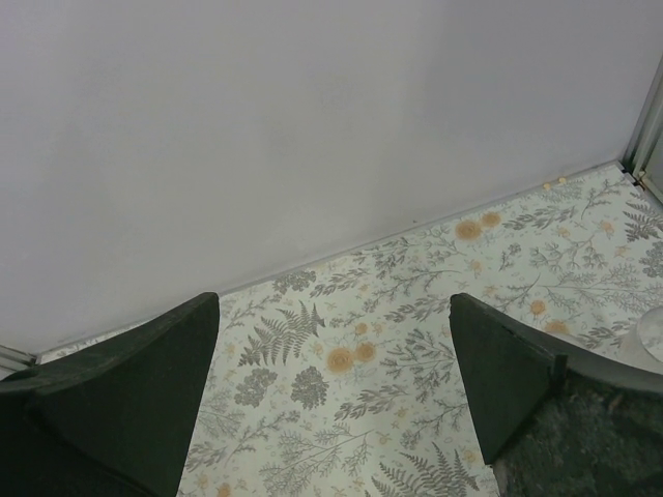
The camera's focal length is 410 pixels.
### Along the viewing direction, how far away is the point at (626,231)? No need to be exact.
58 centimeters.

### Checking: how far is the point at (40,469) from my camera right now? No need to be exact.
6 centimeters.

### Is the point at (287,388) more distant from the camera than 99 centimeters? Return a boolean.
False

